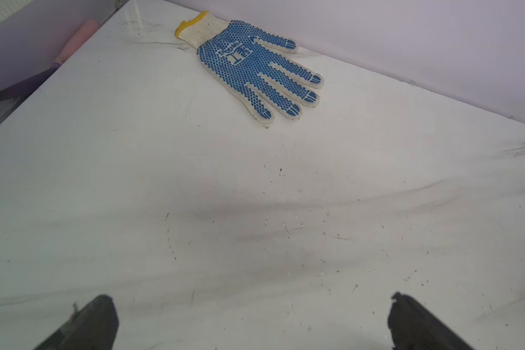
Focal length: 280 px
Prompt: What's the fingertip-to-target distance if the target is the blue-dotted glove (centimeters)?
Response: approximately 33.0 cm

